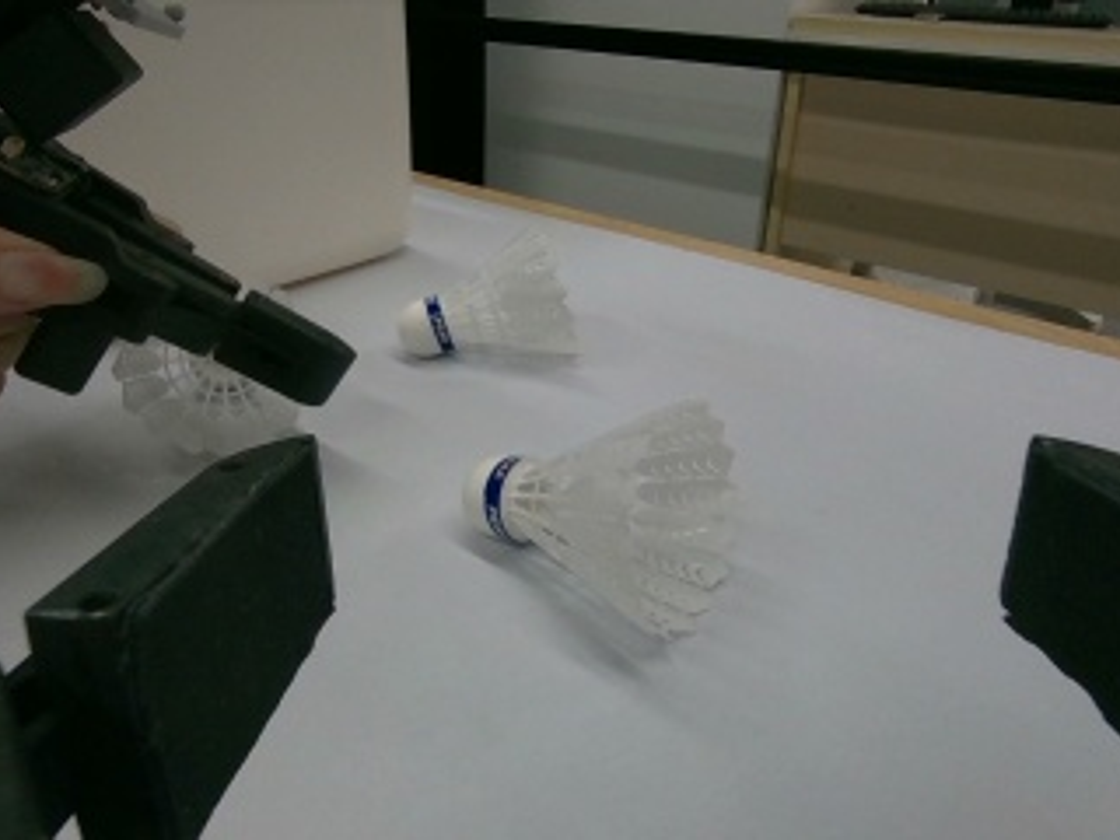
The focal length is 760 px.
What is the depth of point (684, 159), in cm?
157.9
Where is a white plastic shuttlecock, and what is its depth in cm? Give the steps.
Location: (621, 505)
Endpoints: (588, 444), (643, 629)
Size in pixels = sqrt((643 - 588)^2 + (629 - 444)^2) = 193 px
Real size: about 5.1 cm
Depth = focal length * real size / size in pixels = 760 * 5.1 / 193 = 20.1 cm
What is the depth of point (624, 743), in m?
0.176
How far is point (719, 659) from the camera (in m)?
0.200
